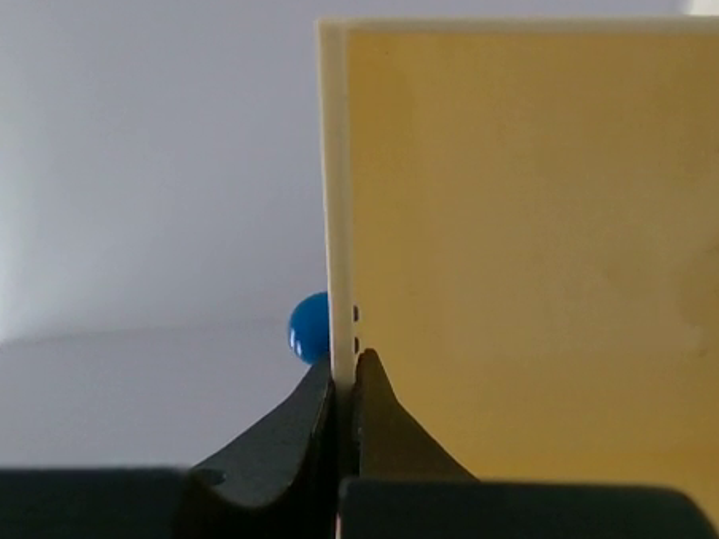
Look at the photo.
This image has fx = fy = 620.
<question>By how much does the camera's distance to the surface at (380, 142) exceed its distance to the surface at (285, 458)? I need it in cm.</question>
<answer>10.0</answer>
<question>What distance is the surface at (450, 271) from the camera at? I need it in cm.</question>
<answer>19.7</answer>
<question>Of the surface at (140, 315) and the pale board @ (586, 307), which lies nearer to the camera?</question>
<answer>pale board @ (586, 307)</answer>
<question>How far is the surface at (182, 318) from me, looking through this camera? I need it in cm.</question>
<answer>81.8</answer>
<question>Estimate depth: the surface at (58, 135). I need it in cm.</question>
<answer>56.3</answer>
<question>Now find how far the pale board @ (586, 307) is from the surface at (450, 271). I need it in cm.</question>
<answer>5.0</answer>
